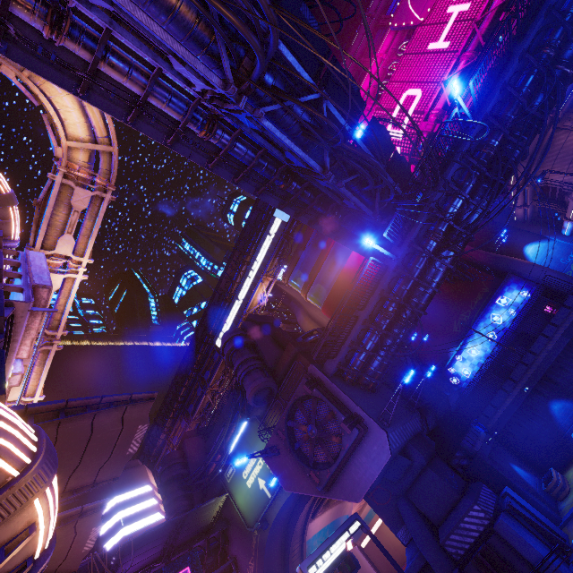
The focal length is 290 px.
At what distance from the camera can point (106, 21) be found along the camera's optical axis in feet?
24.4

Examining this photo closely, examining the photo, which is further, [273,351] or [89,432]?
[273,351]

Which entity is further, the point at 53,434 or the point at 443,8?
the point at 443,8

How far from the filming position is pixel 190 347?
55.8 m

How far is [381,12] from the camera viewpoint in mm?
34844

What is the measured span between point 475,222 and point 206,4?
15.6 m

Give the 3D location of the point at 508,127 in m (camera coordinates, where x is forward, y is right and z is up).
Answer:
(14.59, 11.33, 8.09)

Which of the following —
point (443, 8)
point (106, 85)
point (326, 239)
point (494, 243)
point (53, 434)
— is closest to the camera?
point (53, 434)

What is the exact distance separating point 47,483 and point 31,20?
36.3ft

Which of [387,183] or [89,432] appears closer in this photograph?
[89,432]

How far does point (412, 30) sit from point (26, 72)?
124 feet

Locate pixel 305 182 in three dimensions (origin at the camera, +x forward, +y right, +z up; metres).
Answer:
(17.41, 1.17, 6.34)

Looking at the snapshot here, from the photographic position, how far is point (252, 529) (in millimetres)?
23609

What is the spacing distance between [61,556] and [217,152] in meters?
17.1

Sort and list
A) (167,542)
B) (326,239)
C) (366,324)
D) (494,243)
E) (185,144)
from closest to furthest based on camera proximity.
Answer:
(185,144) → (366,324) → (167,542) → (494,243) → (326,239)

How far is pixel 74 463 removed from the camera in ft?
29.4

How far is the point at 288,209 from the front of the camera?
1745 cm

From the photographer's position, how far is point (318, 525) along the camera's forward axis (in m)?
29.3

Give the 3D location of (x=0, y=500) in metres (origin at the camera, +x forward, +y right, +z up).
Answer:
(3.45, -3.44, -2.58)

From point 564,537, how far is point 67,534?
2146cm

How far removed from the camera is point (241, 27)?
595cm

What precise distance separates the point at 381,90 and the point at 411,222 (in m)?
26.8

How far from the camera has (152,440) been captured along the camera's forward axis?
60938 mm
